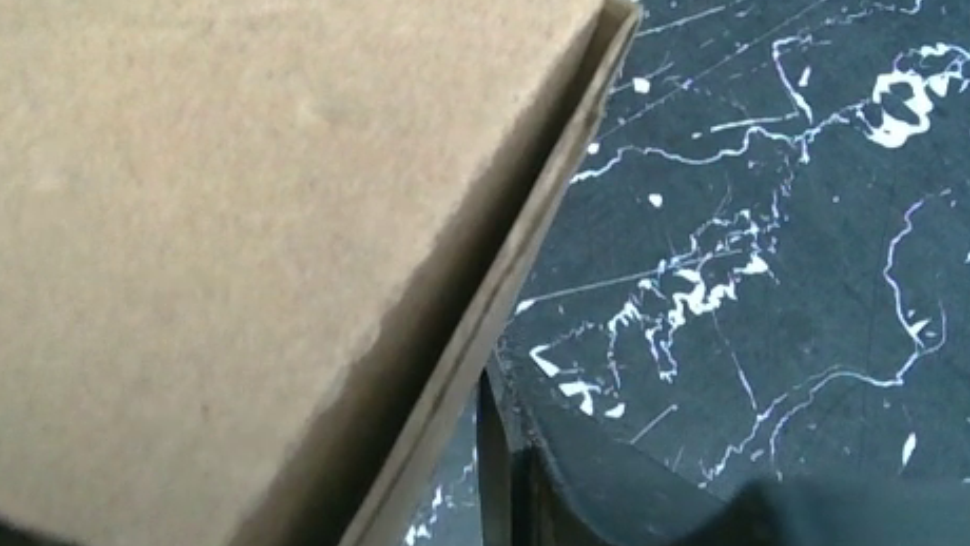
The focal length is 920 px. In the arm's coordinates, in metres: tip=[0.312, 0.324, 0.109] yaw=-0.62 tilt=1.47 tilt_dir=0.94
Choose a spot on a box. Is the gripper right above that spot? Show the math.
Box: pixel (39, 241)
Where the gripper would land: (381, 353)
Offset right in the picture ≈ -0.028 m
Offset up in the picture ≈ -0.035 m, ignoring height (the point only appears above the landing spot because of the viewpoint)
Picture right, in the arm's axes = (cos(yaw), sin(yaw)) = (cos(-0.62), sin(-0.62)) = (0.814, -0.581)
Picture up, in the arm's axes = (-sin(yaw), cos(yaw)) = (0.581, 0.814)
Move = offset right × picture right + offset up × picture up = -0.028 × (0.814, -0.581) + (-0.035) × (0.581, 0.814) = (-0.043, -0.012) m
New position = tip + move = (0.312, 0.324) + (-0.043, -0.012) = (0.269, 0.312) m
Distance to move = √((-0.043)² + (-0.012)²) = 0.045 m
Lined up (within 0.02 m)? 0.045 ≥ 0.02, so no
